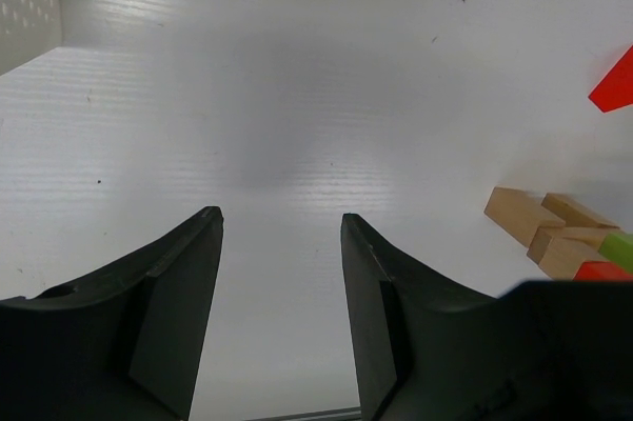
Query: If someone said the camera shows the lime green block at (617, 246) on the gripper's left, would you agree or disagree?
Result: disagree
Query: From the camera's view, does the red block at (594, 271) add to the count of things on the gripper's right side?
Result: yes
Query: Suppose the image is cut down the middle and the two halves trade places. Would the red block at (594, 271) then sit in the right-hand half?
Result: no
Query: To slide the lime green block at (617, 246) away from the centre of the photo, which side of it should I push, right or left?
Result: left
